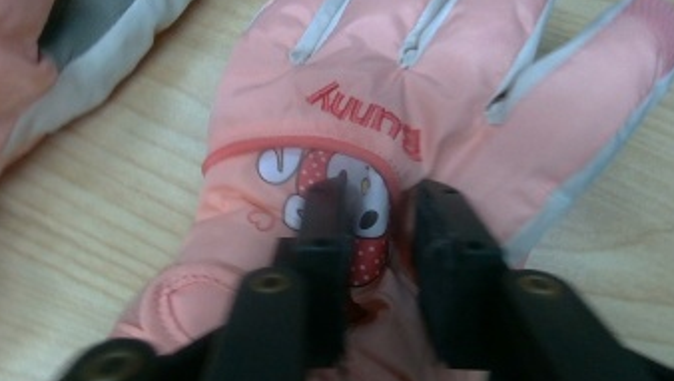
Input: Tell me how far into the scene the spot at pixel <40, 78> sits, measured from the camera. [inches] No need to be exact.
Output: 5 in
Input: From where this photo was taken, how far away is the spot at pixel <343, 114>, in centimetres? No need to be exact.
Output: 10 cm
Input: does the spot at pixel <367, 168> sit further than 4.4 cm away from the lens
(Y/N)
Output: Y
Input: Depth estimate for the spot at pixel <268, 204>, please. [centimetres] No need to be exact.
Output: 10 cm
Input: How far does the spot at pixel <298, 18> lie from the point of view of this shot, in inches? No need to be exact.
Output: 5 in
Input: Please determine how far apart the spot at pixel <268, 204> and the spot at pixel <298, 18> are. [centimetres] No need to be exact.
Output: 5 cm
